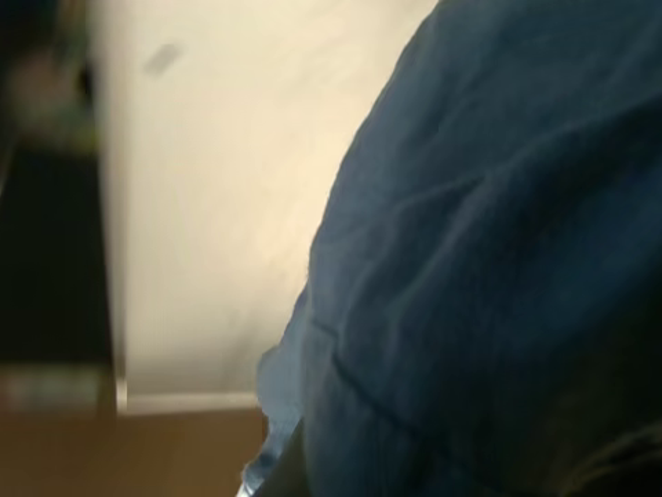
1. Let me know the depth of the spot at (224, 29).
39.6 centimetres.
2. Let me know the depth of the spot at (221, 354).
102.2 centimetres.
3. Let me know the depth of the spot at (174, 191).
56.1 centimetres.
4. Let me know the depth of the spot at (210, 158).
52.3 centimetres.
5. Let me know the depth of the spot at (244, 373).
115.6 centimetres.
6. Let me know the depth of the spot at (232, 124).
48.6 centimetres.
